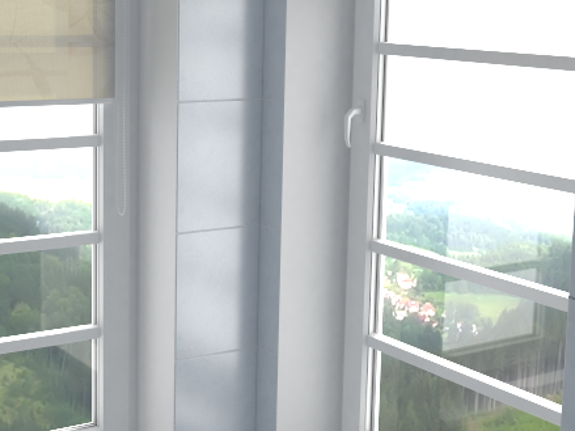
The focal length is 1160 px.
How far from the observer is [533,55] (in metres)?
2.49

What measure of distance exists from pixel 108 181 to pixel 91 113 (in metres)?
0.18

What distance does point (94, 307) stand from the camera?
3062 mm

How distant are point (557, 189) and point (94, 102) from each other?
3.86 ft

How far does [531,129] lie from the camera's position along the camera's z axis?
2.53 meters

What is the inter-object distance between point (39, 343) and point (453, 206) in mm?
1110

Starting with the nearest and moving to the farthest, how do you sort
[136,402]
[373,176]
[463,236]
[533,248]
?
[533,248] < [463,236] < [373,176] < [136,402]

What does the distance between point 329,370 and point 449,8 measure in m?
1.05

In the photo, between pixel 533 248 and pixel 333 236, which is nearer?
pixel 533 248

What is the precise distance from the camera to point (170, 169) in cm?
292

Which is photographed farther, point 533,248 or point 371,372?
point 371,372

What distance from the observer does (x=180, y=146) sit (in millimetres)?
2890

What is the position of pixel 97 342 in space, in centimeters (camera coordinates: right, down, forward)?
(-50, 34, 308)

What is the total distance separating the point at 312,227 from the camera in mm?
3046

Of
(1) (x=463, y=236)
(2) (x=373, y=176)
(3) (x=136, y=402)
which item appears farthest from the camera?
(3) (x=136, y=402)

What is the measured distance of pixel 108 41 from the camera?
115 inches

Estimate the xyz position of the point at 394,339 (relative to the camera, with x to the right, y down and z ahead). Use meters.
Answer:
(0.27, 0.32, 2.98)

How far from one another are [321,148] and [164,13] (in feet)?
1.75

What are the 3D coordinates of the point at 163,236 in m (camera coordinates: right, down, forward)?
(-0.32, 0.05, 2.98)

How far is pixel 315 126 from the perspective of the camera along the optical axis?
3.00 metres

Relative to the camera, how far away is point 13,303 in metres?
2.93

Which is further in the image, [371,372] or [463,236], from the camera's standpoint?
[371,372]

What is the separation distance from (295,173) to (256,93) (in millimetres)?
230
